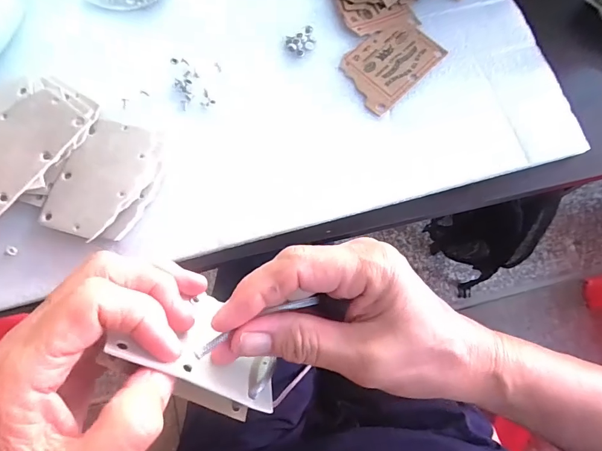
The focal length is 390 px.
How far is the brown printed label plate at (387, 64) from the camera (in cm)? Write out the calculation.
Edge pixels: (365, 106), (433, 40)
Actual span ≈ 7.2 cm
Span in pixels = √((433 - 365)² + (106 - 40)²) = 95 px
Distance = focal length × actual span / span in pixels = 390 × 7.2 / 95 = 29.6 cm
